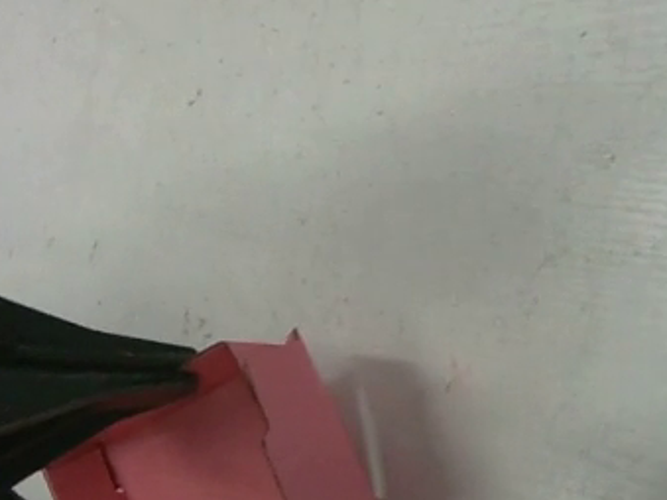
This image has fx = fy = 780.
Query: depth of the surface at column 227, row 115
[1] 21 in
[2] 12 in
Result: 2
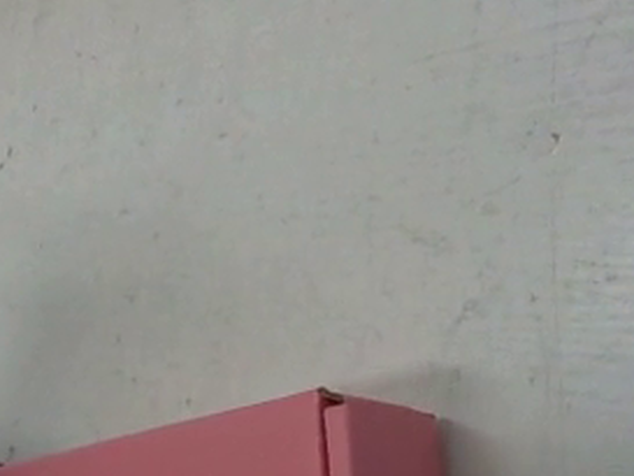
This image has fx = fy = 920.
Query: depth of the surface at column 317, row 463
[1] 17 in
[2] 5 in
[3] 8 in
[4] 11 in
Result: 2
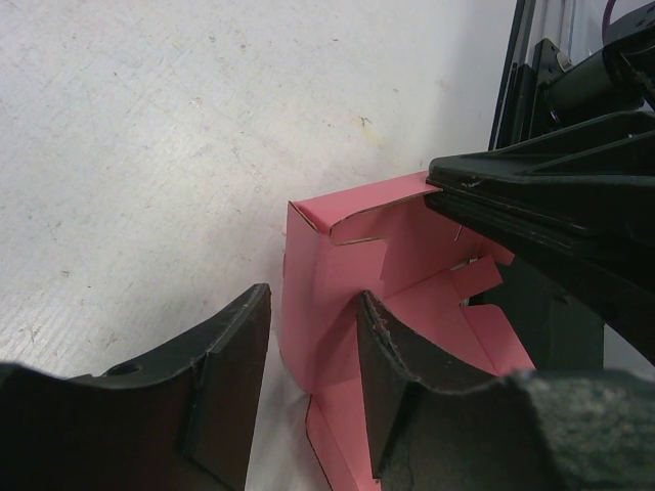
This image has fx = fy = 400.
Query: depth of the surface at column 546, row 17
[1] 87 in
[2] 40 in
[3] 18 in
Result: 3
